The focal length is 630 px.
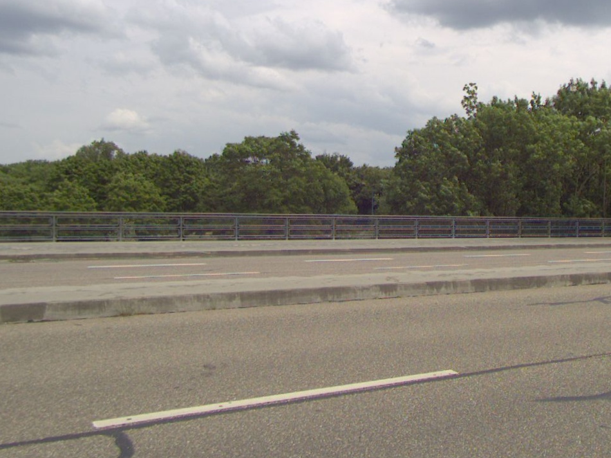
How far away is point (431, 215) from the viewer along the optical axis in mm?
32875

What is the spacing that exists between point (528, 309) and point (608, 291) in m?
2.22

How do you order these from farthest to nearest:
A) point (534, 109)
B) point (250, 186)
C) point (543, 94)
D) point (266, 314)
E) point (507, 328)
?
point (250, 186)
point (543, 94)
point (534, 109)
point (266, 314)
point (507, 328)

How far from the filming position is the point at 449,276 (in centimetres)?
1003

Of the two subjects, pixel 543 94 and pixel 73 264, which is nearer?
pixel 73 264

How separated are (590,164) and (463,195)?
1231 cm

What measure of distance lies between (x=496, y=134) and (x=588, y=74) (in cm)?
831

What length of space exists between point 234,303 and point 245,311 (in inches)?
11.0

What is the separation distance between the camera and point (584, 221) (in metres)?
39.9

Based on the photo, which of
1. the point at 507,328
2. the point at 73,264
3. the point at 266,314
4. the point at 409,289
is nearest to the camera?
the point at 507,328

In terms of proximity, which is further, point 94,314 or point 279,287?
point 279,287

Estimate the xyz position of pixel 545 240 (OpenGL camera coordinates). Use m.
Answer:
(10.78, -0.48, -27.76)

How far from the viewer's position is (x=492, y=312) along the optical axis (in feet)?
27.0

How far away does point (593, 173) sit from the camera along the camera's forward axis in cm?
3778

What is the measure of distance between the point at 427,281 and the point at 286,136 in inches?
2488

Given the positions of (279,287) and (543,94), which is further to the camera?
(543,94)

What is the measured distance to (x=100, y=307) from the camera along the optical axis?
7633mm

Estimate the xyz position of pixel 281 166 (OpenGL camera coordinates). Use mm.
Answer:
(-2637, 6923, -73229)

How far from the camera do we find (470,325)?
740 cm

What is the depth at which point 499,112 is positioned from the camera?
111ft

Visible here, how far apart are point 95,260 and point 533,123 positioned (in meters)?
26.2

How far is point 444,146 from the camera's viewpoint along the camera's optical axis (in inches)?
1310

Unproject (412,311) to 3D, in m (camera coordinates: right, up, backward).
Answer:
(1.41, -1.04, -8.24)
